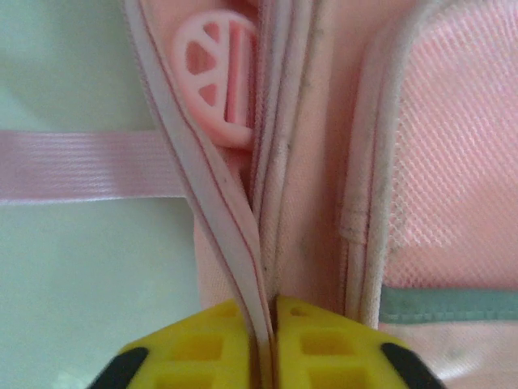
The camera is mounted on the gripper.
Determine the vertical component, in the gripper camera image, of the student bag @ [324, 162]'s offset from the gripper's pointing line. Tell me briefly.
Approximately 1.5 inches up.
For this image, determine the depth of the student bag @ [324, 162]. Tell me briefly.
The camera is 3.9 inches from the student bag @ [324, 162].
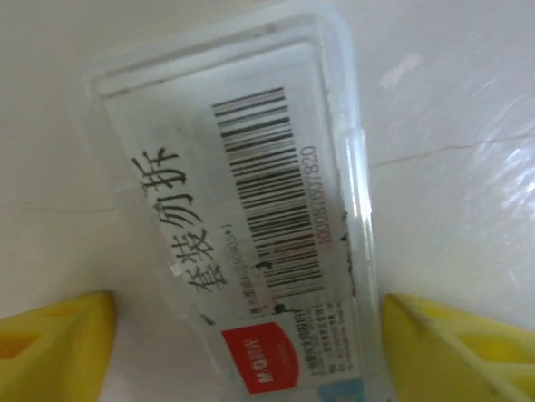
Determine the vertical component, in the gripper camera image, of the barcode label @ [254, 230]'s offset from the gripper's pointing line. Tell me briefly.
Approximately 1.1 inches up.
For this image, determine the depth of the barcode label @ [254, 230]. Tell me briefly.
The camera is 3.0 inches from the barcode label @ [254, 230].
